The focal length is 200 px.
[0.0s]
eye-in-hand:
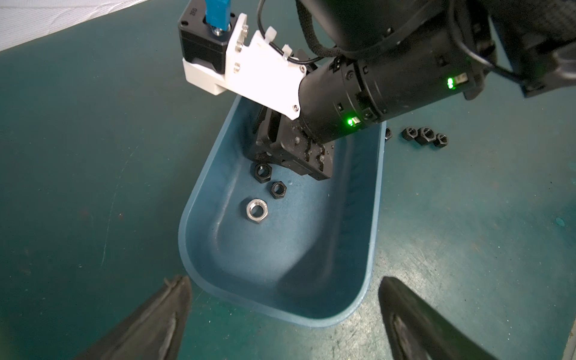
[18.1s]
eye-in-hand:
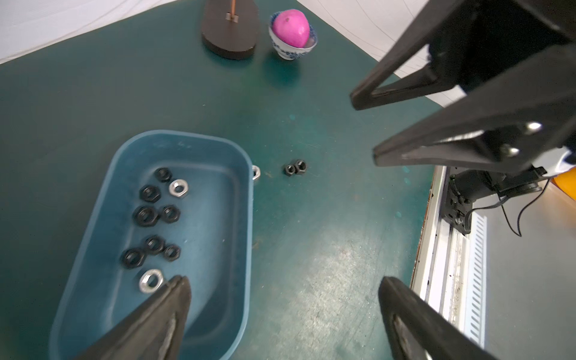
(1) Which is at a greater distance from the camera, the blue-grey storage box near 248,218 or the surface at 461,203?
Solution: Looks like the surface at 461,203.
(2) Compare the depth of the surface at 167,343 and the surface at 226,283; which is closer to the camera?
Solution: the surface at 167,343
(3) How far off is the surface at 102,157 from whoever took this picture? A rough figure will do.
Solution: Maybe 11 inches.
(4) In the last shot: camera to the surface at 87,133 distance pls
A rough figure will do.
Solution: The surface at 87,133 sits about 11 inches away.
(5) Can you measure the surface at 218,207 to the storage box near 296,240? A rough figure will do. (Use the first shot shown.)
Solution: Approximately 4 inches.
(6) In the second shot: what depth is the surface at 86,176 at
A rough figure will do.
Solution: 11 inches.
